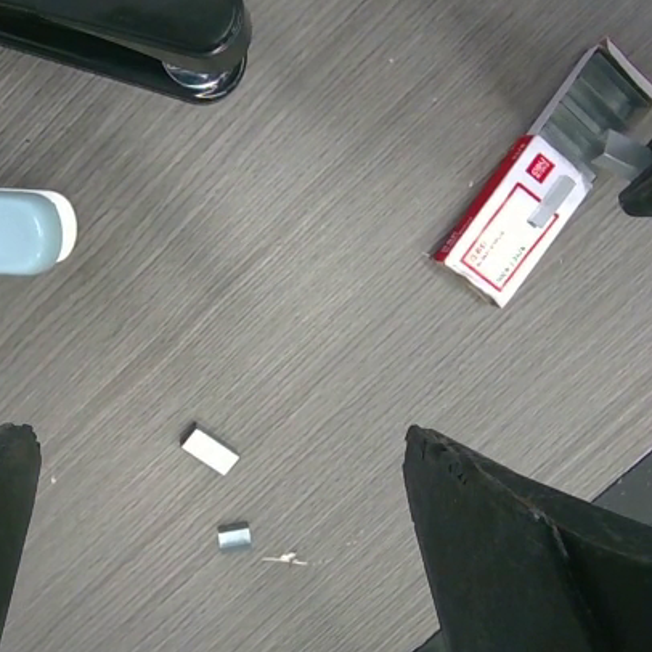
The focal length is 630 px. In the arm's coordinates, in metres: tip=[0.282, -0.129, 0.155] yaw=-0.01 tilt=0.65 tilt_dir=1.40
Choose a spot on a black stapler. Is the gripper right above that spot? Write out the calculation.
Black stapler: at (161, 31)
Where the gripper would land: (183, 326)
Offset right in the picture: about -0.009 m
Offset up in the picture: about 0.105 m
Picture right, in the arm's axes = (cos(yaw), sin(yaw)) = (cos(-0.01), sin(-0.01)) = (1.000, -0.010)
Picture up, in the arm's axes = (-sin(yaw), cos(yaw)) = (0.010, 1.000)
Move = offset right * picture right + offset up * picture up = -0.009 * (1.000, -0.010) + 0.105 * (0.010, 1.000) = (-0.008, 0.105) m
New position = tip + move = (0.282, -0.129) + (-0.008, 0.105) = (0.274, -0.024) m
Length of the move = sqrt((-0.008)^2 + 0.105^2) = 0.105 m
Lined up (within 0.02 m)? 0.105 >= 0.02, so no
